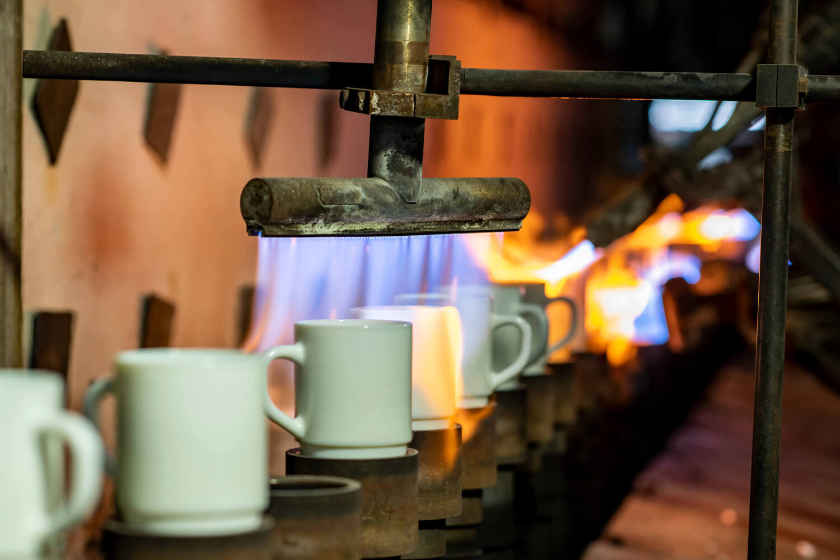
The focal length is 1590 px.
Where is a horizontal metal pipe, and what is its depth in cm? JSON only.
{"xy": [361, 75], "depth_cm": 109.9}
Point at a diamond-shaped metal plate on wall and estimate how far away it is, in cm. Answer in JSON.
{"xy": [55, 97], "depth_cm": 137.8}
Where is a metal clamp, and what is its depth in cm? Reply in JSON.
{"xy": [413, 102], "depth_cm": 100.4}
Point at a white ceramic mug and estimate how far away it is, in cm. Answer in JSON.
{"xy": [187, 439], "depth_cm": 84.3}
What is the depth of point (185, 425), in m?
0.842
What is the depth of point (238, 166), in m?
1.817
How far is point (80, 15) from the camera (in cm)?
143.6
